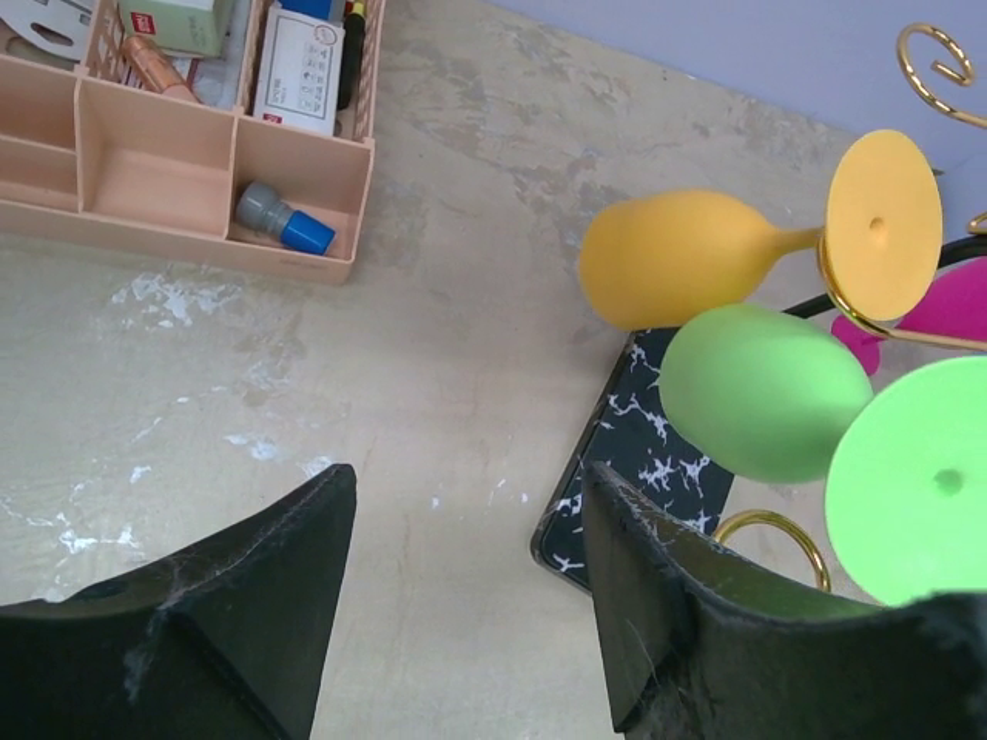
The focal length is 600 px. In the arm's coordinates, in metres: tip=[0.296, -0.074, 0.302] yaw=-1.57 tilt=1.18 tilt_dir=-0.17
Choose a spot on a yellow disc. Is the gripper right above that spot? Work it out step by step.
Yellow disc: pixel (882, 242)
Where the gripper would land: (322, 533)
Error right in the image ≈ 0.182 m
Error up in the image ≈ 0.107 m
Image right, in the arm's axes = (cos(yaw), sin(yaw)) = (cos(-1.57), sin(-1.57)) = (0.001, -1.000)
Image up, in the arm's axes = (-sin(yaw), cos(yaw)) = (1.000, 0.001)
Move = error right * image right + error up * image up = 0.182 * (0.001, -1.000) + 0.107 * (1.000, 0.001) = (0.107, -0.182) m
Target = tip + move = (0.296, -0.074) + (0.107, -0.182) = (0.403, -0.256) m
Distance to move = sqrt(0.107^2 + (-0.182)^2) = 0.211 m
Lined up (within 0.02 m)? 0.211 >= 0.02, so no
